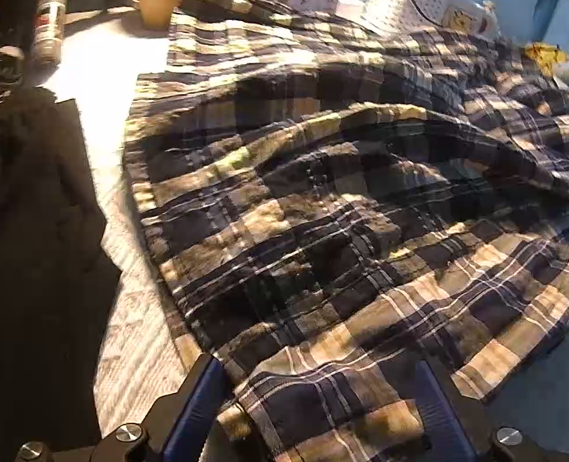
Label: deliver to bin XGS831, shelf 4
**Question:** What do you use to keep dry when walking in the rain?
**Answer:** An umbrella

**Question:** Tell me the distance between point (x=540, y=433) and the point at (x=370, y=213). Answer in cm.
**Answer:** Approx. 13.8 centimetres

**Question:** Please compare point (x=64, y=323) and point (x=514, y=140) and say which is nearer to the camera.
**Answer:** Point (x=64, y=323)

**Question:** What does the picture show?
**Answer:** A rumpled piece of plaid fabric is spread over a pale textured surface, with two dark gripper fingers at the bottom edge.

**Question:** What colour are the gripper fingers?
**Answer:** The gripper fingers are black.

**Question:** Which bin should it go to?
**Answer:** It should go to bin XGS831.

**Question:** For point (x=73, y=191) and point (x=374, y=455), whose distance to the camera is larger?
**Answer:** Point (x=73, y=191)

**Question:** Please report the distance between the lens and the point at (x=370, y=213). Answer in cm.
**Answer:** Approx. 16.0 centimetres

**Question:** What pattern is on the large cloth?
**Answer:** Plaid

